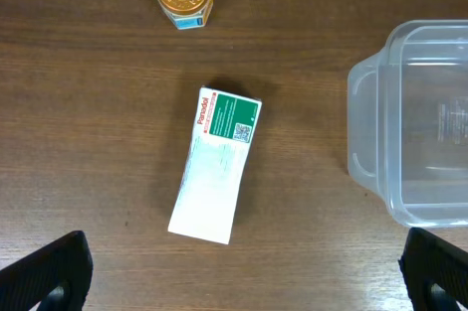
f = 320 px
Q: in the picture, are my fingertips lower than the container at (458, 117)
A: yes
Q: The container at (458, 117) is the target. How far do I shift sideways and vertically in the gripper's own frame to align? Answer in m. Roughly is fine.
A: right by 0.20 meters; down by 0.05 meters
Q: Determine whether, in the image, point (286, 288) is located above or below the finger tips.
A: below
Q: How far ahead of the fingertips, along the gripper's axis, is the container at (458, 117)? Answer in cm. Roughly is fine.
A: 21 centimeters
